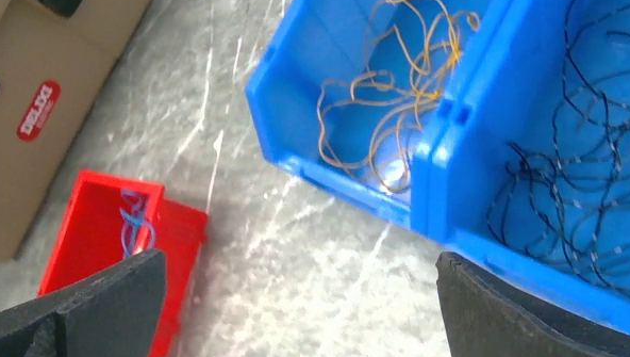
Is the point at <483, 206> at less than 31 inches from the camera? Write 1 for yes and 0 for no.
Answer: 1
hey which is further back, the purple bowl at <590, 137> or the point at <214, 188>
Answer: I can't see the purple bowl here.
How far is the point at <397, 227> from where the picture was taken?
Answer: Its depth is about 14.7 inches.
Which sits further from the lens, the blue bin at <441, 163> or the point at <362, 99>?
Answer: It's the point at <362, 99>.
